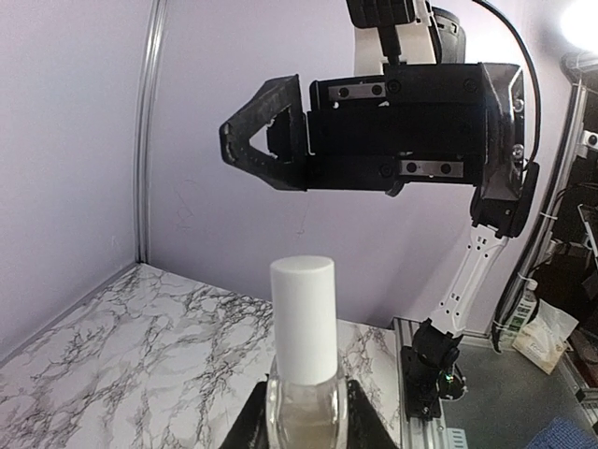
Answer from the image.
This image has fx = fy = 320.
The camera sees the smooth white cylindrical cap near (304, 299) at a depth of 7 cm.
